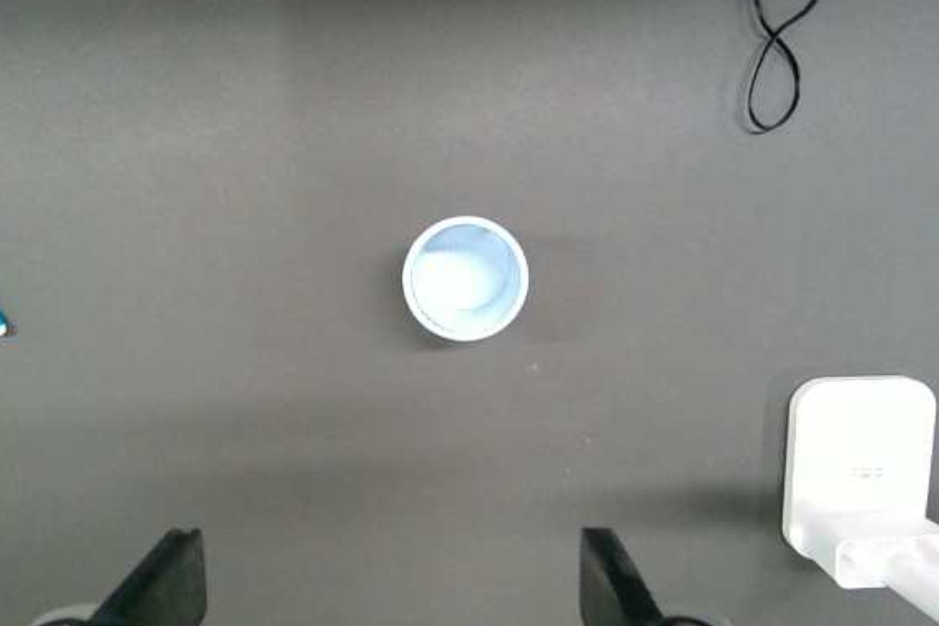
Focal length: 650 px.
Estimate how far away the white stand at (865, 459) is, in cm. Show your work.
Real span: about 17.2 cm
Edge pixels: (865, 377), (865, 586)
Apparent span = 586 - 377 = 209 px
Distance = focal length * real span / apparent span = 650 * 17.2 / 209 = 53.5 cm
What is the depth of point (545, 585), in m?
0.611
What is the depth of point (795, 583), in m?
0.599
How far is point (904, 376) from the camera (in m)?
0.558
